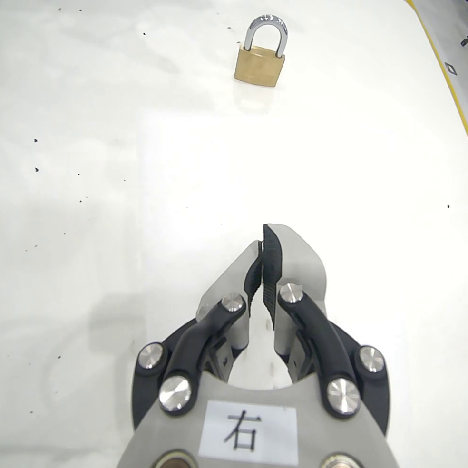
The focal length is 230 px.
distance from camera to the brass padlock @ [258, 65] (cm) ... 22.2
the brass padlock @ [258, 65] aperture needed (cm) ... 4.0
